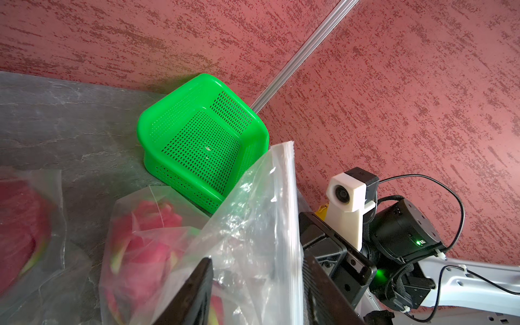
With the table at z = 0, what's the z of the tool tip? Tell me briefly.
The tool tip's height over the table is 265 mm.
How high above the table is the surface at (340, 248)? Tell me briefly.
The surface at (340, 248) is 245 mm above the table.
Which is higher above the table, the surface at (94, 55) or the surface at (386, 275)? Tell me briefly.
The one that's higher is the surface at (386, 275).
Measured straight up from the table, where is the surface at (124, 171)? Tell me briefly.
Measured up from the table, the surface at (124, 171) is at 0 mm.
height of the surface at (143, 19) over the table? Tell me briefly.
Measured up from the table, the surface at (143, 19) is at 156 mm.
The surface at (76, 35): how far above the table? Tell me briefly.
Relative to the table, the height of the surface at (76, 35) is 87 mm.
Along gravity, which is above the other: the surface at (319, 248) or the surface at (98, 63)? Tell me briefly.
The one that's higher is the surface at (319, 248).
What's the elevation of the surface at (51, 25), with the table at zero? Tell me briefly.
Measured up from the table, the surface at (51, 25) is at 91 mm.
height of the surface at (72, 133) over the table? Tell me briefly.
Relative to the table, the height of the surface at (72, 133) is 0 mm.
